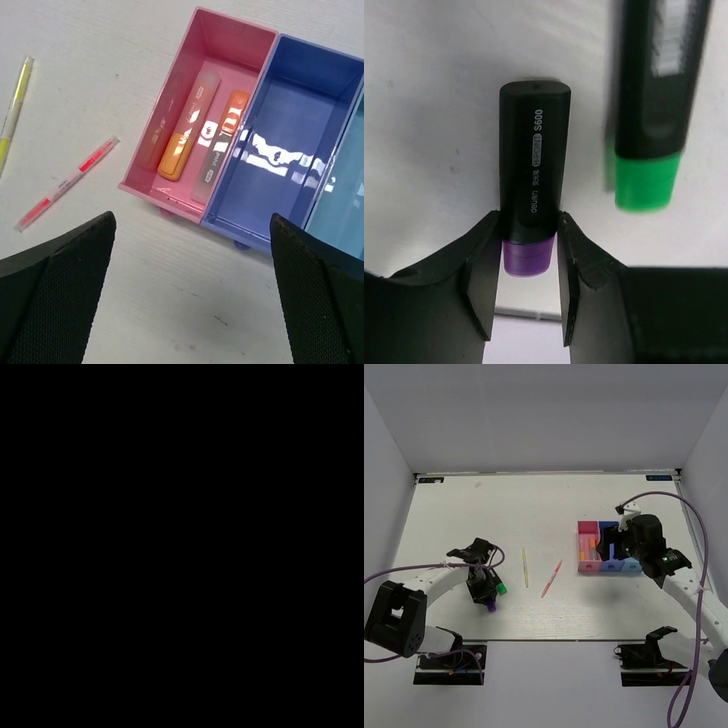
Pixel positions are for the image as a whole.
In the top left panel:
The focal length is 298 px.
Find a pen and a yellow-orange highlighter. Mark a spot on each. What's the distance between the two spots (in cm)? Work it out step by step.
Pen: pixel (67, 182), depth ≈ 32.1 cm
Yellow-orange highlighter: pixel (187, 125), depth ≈ 29.8 cm
Offset across the image ≈ 14.3 cm
Depth offset = 32.1 - 29.8 = 2.3 cm
Straight-line distance = √(offset across the image² + depth offset²) = √(14.3² + 2.3²) = 14.5 cm
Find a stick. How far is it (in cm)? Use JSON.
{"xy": [11, 120], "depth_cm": 34.3}
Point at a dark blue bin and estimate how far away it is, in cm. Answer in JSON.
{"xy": [295, 151], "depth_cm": 29.4}
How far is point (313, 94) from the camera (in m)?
0.29
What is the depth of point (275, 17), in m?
0.31
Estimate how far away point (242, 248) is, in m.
0.29
